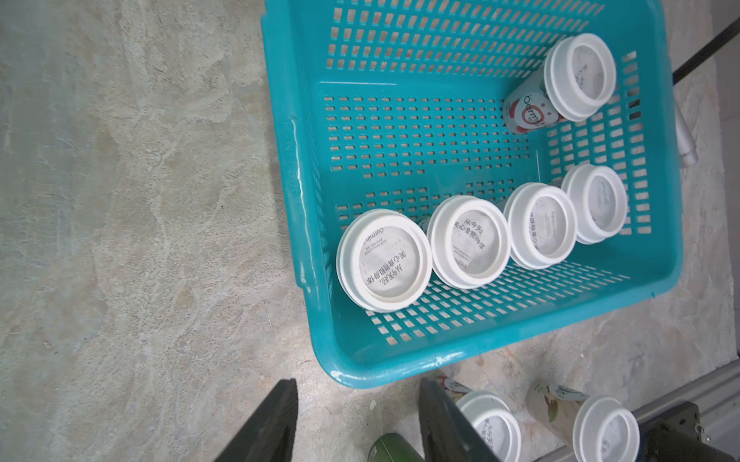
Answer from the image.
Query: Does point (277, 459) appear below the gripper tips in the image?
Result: Yes.
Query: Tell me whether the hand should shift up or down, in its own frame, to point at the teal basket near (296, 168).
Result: Move up.
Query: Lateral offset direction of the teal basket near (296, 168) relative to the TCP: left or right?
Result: Left!
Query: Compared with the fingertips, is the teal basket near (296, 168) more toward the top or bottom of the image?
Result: The teal basket near (296, 168) is closer to the top edge than the fingertips.
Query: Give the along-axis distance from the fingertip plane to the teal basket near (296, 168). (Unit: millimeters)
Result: Still 79 mm.
